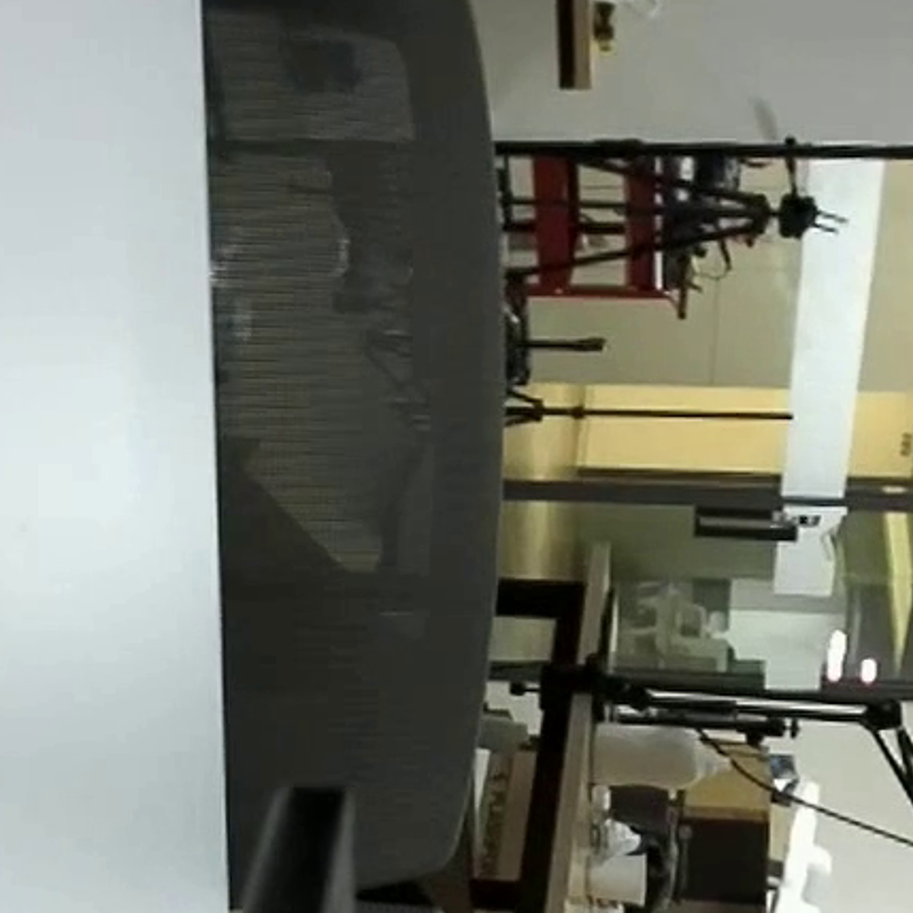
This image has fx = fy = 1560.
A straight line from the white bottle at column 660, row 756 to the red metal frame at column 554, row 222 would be 222.2 cm long.
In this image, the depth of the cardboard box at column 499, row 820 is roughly 246.7 cm.
